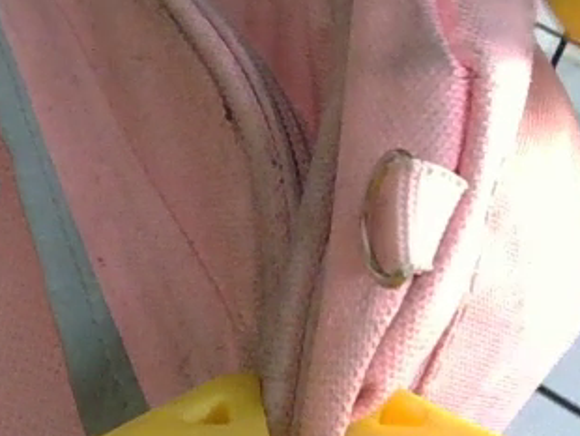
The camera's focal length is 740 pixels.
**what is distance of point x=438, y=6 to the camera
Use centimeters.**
roughly 8.9 cm

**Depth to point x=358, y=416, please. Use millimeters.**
roughly 78 mm

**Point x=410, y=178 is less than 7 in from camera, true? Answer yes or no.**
yes

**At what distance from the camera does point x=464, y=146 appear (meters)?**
roughly 0.085 m

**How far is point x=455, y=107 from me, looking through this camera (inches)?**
roughly 3.3 in

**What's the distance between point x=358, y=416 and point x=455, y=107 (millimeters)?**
roughly 35 mm

